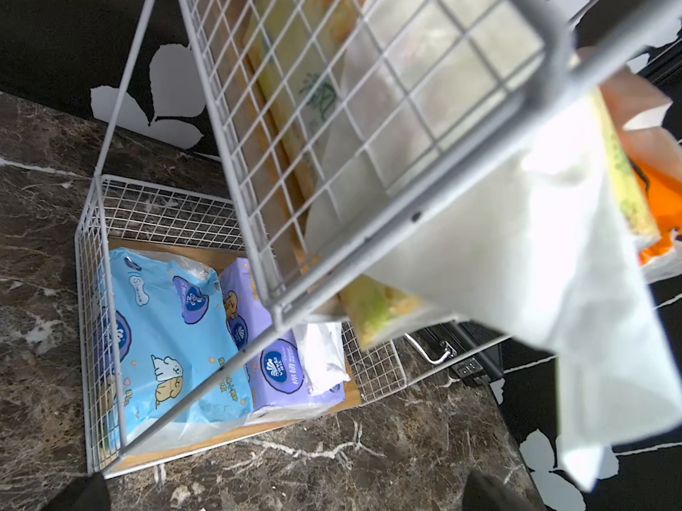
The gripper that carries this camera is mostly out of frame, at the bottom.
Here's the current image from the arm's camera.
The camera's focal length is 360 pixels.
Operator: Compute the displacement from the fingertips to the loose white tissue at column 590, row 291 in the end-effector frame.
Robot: 5.0 cm right, then 6.1 cm up, then 0.9 cm back
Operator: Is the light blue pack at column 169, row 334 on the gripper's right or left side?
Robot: Left
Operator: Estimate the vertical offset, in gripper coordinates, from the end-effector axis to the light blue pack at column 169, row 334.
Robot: 5.9 cm down
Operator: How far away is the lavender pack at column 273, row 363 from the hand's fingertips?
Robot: 20.3 cm
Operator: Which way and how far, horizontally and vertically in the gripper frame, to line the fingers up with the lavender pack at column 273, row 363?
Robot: 1.7 cm left, then 9.6 cm down
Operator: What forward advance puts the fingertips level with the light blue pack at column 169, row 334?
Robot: 16.2 cm
